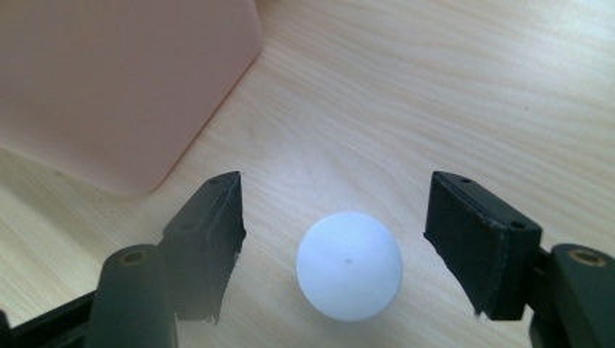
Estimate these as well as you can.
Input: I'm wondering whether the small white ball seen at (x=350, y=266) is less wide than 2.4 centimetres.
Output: no
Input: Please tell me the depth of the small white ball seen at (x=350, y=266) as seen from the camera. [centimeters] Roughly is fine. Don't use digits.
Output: twelve centimetres
